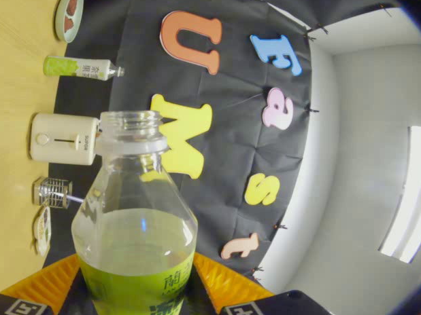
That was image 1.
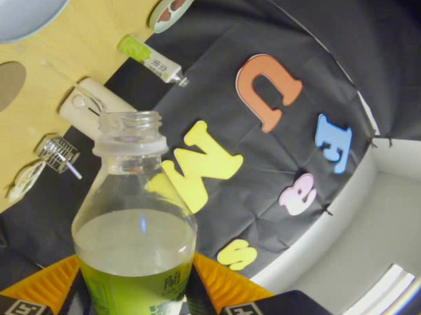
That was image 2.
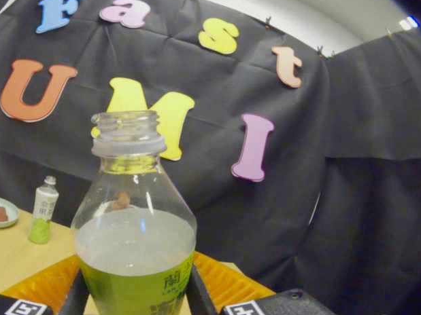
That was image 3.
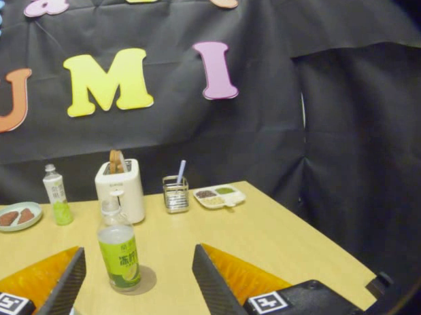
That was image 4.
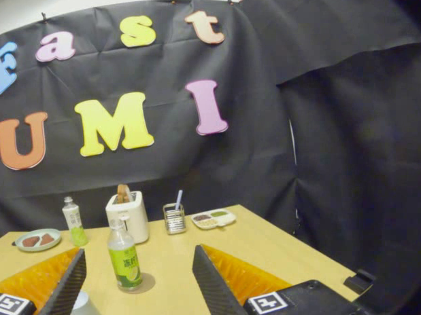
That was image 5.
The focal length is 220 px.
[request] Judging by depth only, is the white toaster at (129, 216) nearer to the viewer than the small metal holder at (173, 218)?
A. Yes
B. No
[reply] A. Yes
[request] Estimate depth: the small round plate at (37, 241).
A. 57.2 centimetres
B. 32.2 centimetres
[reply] A. 57.2 centimetres
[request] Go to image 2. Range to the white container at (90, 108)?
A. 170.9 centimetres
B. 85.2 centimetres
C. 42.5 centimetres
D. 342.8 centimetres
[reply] C. 42.5 centimetres
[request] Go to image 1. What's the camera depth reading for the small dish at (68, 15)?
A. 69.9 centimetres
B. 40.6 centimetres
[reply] B. 40.6 centimetres
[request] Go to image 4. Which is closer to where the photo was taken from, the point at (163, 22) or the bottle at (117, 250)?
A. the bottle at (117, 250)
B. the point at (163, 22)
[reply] A. the bottle at (117, 250)
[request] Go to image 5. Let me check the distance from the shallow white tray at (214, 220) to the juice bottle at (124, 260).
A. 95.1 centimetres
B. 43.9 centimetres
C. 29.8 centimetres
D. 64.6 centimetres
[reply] B. 43.9 centimetres
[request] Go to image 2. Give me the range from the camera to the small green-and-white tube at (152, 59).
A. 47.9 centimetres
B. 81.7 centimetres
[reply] A. 47.9 centimetres
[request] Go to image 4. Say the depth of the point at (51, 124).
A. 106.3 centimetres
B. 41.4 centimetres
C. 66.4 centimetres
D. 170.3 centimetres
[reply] C. 66.4 centimetres
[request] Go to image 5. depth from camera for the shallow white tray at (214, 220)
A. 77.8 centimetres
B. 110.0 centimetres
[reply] A. 77.8 centimetres
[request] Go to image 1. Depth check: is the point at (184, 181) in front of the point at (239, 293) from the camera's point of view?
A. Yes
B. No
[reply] B. No
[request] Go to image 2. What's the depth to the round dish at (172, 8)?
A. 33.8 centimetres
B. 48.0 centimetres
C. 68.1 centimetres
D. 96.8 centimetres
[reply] B. 48.0 centimetres
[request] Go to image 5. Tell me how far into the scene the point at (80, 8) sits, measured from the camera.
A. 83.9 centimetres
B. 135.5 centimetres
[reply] A. 83.9 centimetres
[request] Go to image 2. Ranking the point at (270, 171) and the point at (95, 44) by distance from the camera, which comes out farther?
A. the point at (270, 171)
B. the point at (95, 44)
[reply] A. the point at (270, 171)
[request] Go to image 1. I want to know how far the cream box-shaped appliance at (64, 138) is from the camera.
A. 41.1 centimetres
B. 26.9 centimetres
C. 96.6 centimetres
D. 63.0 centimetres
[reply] A. 41.1 centimetres
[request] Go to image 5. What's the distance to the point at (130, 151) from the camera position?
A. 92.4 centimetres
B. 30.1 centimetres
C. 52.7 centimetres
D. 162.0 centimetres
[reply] A. 92.4 centimetres
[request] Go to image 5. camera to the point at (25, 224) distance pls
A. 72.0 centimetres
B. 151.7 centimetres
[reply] A. 72.0 centimetres
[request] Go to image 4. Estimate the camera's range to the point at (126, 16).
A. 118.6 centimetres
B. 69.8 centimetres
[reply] B. 69.8 centimetres
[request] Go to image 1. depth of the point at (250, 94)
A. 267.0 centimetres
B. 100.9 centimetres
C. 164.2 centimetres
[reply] B. 100.9 centimetres
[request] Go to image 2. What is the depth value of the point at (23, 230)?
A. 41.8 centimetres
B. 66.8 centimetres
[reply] B. 66.8 centimetres
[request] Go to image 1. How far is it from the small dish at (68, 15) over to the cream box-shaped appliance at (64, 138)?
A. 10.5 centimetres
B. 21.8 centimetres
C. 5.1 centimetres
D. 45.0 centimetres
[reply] D. 45.0 centimetres
